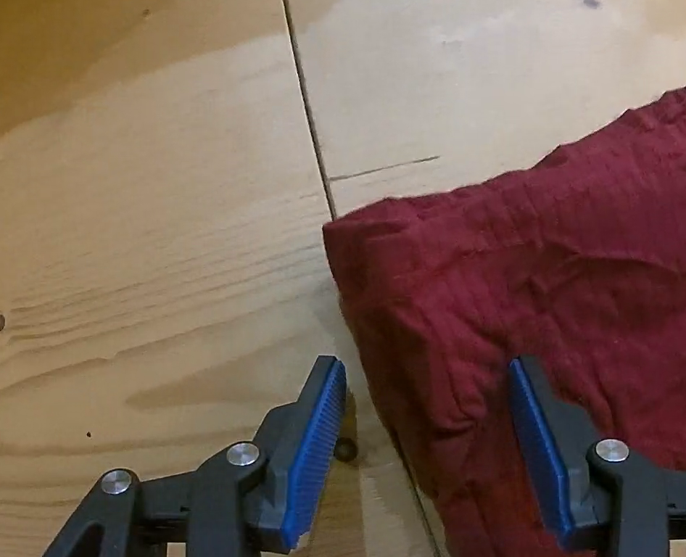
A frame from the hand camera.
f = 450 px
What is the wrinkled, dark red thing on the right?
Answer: It is a piece of dark red fabric, possibly a garment or a cloth.
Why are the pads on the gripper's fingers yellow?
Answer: They aren't yellow; they're blue.
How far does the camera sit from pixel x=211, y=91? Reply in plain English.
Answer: Seen from the camera, pixel x=211, y=91 lies at a depth of 167 mm.
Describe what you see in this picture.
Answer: A gripper with two black fingers and blue pads is held over a light wooden surface, with a wrinkled dark red cloth lying on the right.
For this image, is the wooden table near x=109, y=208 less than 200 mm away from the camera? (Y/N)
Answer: Y.
